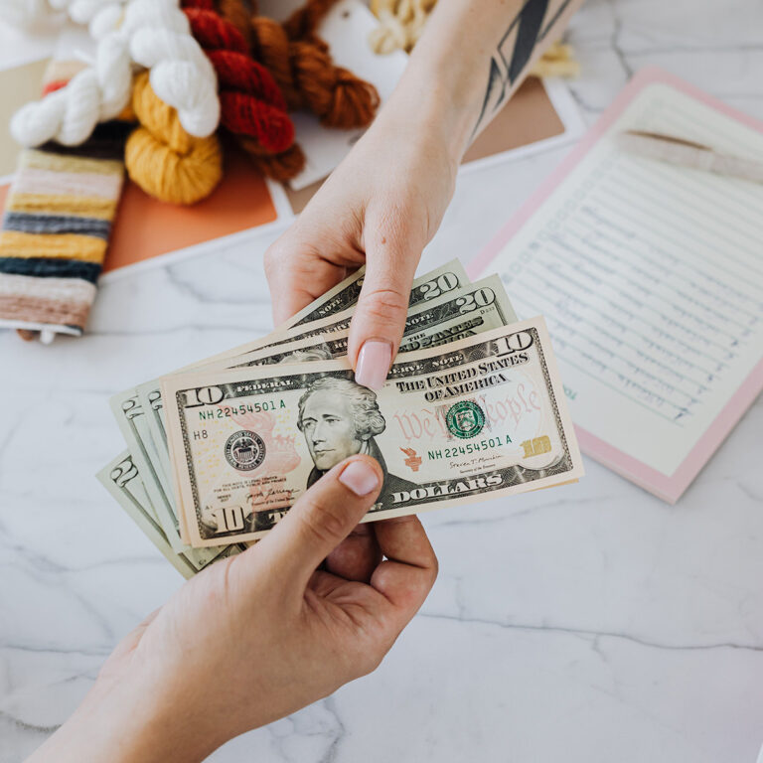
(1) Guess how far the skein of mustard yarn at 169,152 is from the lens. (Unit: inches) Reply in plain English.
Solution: The skein of mustard yarn at 169,152 sits about 20.7 inches away.
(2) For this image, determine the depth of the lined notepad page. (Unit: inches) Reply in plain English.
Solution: Close to 20.8 inches.
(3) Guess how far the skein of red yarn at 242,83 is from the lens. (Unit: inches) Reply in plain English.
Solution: It's roughly 20.6 inches from the lens.
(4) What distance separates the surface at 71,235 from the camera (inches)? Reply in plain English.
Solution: That's 20.9 inches.
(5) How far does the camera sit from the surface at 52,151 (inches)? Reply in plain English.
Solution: The surface at 52,151 sits about 21.3 inches away.
